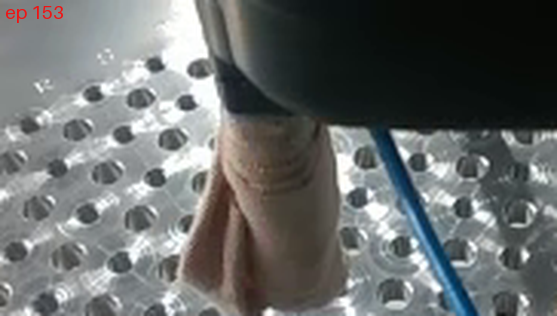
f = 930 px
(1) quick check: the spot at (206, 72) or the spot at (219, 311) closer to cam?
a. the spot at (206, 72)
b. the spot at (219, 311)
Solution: b
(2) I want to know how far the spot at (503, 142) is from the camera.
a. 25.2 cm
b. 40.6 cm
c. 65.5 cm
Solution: a
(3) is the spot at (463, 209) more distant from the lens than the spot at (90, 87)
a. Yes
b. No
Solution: b
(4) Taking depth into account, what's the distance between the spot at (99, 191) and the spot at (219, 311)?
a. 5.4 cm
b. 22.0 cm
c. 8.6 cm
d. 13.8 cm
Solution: a
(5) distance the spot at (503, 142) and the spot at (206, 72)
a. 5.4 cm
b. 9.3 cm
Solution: b
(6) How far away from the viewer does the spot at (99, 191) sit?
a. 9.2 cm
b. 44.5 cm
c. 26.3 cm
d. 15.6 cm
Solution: c
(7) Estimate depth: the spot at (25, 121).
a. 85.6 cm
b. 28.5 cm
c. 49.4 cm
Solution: b
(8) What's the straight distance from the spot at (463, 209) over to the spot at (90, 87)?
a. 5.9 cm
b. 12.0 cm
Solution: b
